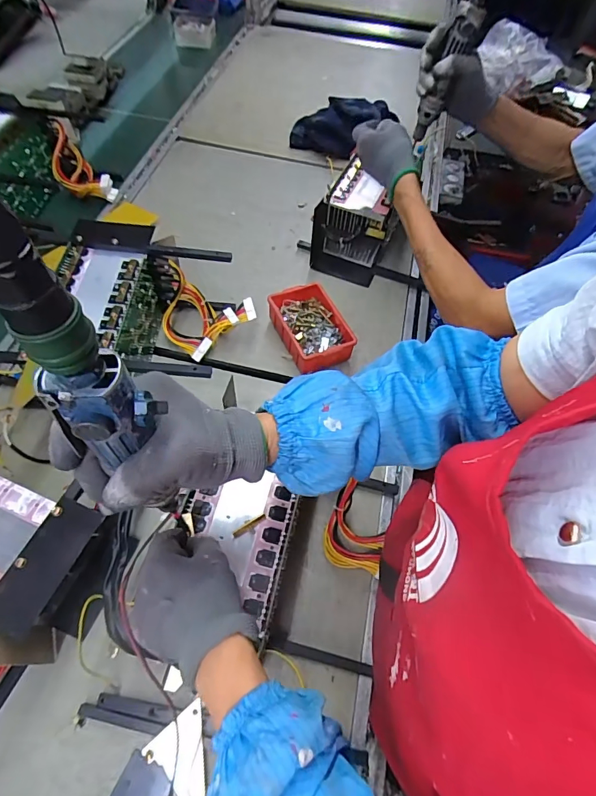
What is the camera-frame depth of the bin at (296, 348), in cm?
70.3
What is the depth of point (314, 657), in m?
0.48
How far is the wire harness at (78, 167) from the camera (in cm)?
88.3
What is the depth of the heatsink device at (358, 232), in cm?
79.4
